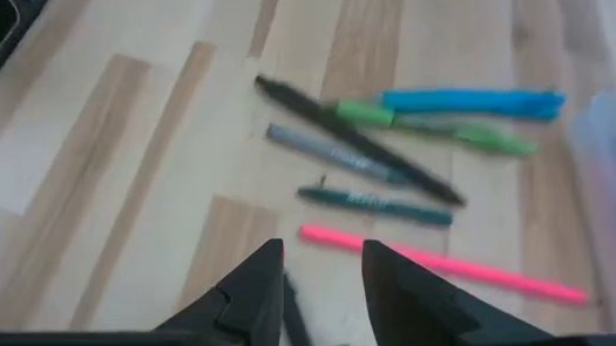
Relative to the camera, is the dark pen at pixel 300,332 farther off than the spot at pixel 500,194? No
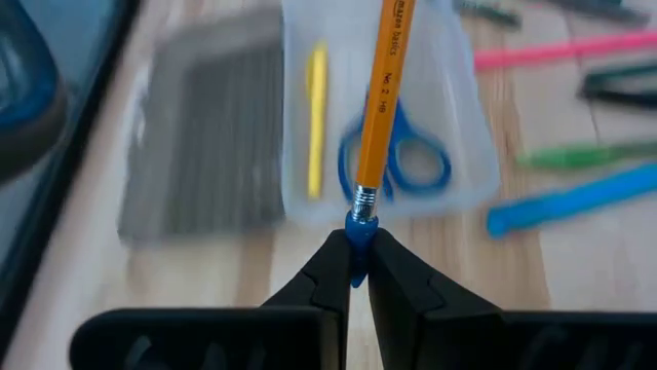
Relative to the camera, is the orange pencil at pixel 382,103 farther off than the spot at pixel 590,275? No
